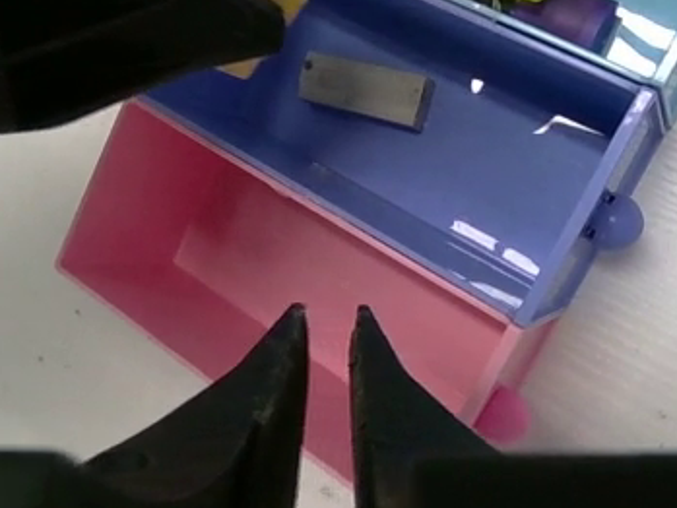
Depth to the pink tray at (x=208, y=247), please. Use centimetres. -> Its depth is about 34.6cm.
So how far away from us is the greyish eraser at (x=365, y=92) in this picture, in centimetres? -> Maybe 30.2cm.
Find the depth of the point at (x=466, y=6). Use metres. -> The depth is 0.224m.
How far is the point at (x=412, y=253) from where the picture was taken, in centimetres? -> I'd say 23.3cm.
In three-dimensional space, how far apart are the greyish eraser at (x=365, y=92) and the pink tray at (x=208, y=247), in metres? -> Close to 0.102m.
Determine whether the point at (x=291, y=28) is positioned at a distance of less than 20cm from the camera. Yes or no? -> No.
